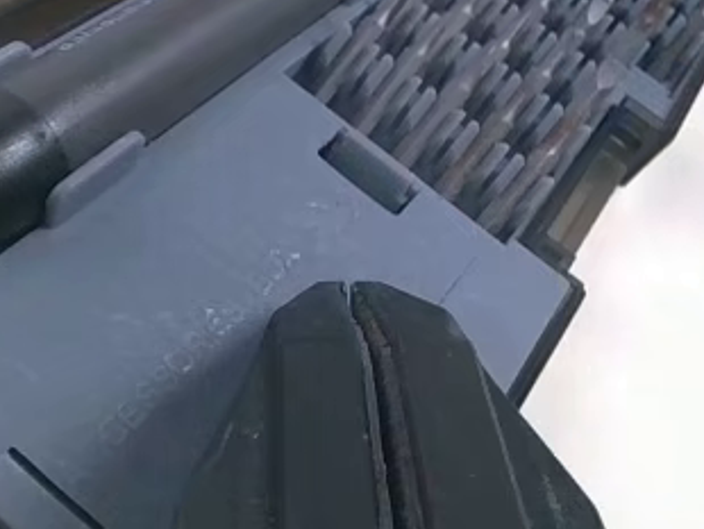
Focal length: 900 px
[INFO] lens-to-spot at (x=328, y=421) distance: 0.069 metres
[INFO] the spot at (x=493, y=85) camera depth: 0.131 metres
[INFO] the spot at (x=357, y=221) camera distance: 0.113 metres
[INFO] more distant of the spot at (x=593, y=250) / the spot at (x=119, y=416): The spot at (x=593, y=250)
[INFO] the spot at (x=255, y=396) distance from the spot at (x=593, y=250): 0.092 metres
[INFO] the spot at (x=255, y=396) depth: 0.081 metres
